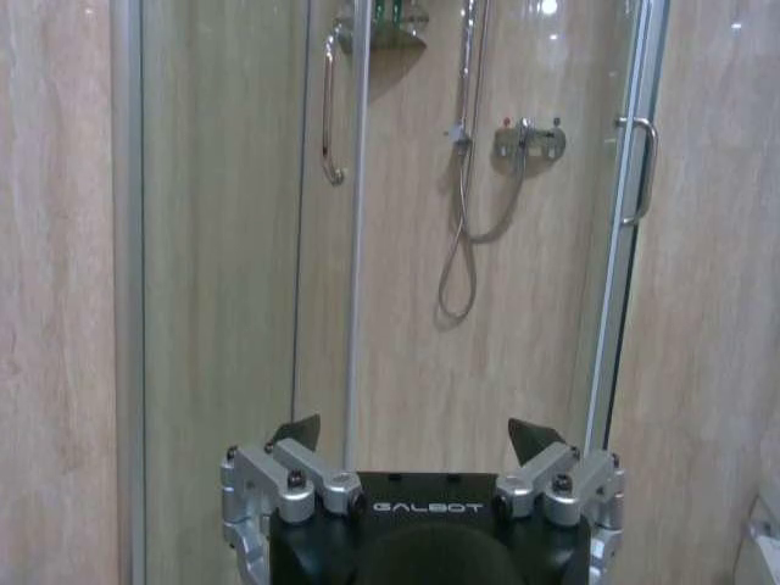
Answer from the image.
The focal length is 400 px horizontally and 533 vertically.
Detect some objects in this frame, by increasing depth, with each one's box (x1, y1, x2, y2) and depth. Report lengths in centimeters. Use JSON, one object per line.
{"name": "glass shower door", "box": [569, 0, 668, 450], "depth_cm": 72.6}
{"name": "glass shower door", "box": [143, 0, 308, 585], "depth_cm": 82.1}
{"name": "corner shower shelf", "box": [335, 11, 429, 54], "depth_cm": 127.6}

